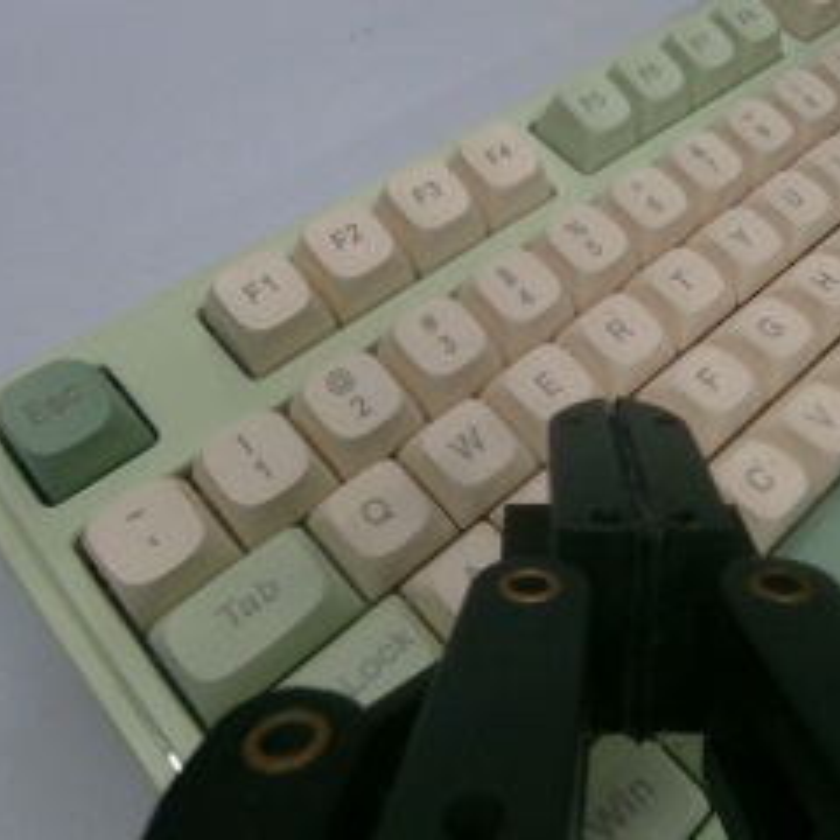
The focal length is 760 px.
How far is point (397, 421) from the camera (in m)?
0.13
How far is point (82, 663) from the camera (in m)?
0.11
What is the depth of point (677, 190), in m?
0.16
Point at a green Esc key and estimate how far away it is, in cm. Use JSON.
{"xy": [71, 425], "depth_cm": 11.9}
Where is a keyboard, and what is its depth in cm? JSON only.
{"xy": [750, 236], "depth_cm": 16.1}
